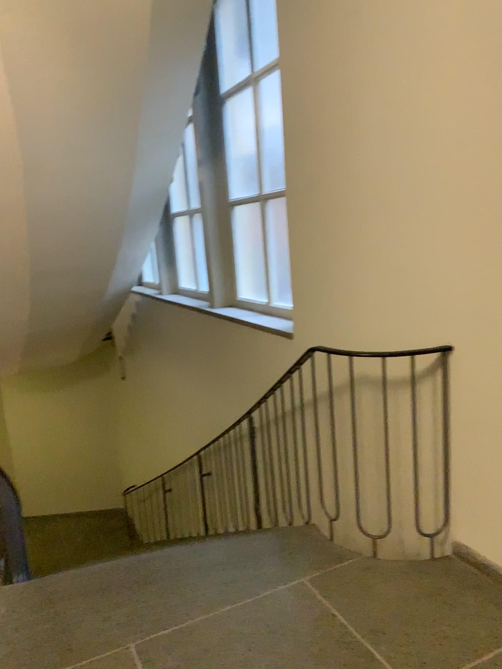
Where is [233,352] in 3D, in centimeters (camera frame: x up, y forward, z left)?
(-21, 453, 14)

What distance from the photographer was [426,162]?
2254 mm

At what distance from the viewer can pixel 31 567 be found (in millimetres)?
2555

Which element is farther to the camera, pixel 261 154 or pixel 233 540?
pixel 261 154

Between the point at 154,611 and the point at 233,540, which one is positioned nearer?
the point at 154,611

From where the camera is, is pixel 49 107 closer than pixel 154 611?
No

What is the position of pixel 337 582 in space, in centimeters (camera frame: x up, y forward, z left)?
(-103, 224, -35)

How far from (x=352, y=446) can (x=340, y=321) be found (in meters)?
0.69

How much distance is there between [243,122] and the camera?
4.39m

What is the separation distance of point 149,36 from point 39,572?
9.29 ft

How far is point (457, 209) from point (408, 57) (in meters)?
0.68

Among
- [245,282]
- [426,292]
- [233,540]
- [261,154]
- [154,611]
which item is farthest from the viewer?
[245,282]

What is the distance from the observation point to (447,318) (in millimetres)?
2271

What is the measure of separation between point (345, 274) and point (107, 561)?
1810 millimetres

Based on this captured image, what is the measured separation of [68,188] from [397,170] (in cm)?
263

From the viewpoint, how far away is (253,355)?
166 inches

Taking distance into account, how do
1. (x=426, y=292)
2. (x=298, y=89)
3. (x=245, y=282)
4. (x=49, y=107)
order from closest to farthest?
1. (x=426, y=292)
2. (x=298, y=89)
3. (x=49, y=107)
4. (x=245, y=282)

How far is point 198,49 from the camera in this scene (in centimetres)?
329

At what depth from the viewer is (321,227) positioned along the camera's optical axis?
3.05 meters

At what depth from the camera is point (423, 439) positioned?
2496 mm

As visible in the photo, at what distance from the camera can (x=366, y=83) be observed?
253 centimetres

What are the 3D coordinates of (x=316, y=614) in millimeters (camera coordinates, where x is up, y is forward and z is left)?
(-1073, 2074, -249)

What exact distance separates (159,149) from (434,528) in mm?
3106
